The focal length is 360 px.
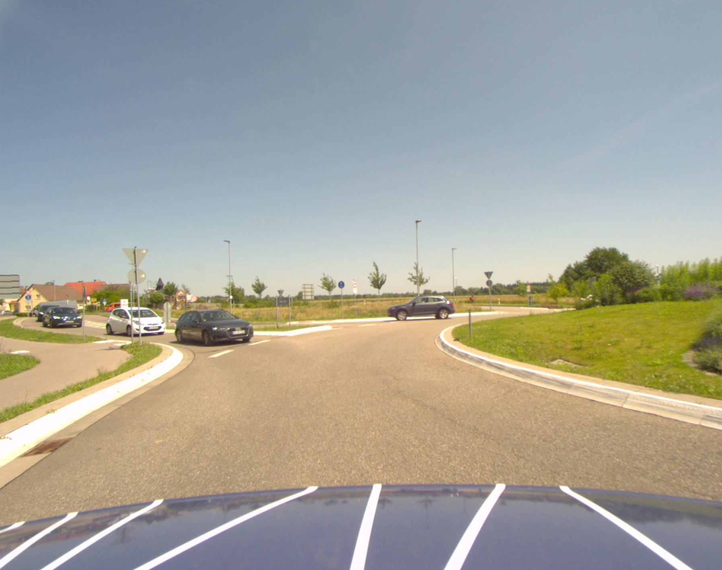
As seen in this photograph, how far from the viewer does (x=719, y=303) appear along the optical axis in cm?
1111

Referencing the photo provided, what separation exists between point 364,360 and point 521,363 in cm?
394

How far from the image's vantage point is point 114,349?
52.4 ft

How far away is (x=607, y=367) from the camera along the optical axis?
284 inches

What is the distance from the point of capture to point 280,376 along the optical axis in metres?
8.35

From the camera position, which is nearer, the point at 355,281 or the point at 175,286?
the point at 355,281

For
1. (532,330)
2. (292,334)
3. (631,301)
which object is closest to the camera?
(532,330)

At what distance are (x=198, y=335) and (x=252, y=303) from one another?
57.4 m

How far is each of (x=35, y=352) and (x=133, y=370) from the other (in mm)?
10375

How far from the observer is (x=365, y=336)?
1602 centimetres

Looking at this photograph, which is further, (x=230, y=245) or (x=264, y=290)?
(x=264, y=290)

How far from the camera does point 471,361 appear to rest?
317 inches

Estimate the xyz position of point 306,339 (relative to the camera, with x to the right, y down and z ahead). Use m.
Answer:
(-2.37, 2.41, 16.21)

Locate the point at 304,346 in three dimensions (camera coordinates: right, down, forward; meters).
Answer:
(-2.07, 2.30, 13.55)

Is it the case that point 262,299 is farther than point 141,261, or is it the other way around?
point 262,299

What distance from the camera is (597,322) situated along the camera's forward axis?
11.0 meters

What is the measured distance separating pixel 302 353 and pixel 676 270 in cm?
1490

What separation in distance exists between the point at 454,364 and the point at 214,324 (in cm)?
1013

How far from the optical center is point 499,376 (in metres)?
6.69

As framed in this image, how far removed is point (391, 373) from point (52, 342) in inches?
787

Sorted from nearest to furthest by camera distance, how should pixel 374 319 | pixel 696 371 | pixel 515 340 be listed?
pixel 696 371
pixel 515 340
pixel 374 319

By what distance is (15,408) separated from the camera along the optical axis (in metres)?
6.53

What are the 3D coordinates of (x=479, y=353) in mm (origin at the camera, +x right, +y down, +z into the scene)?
(2953, 1691, 8831)
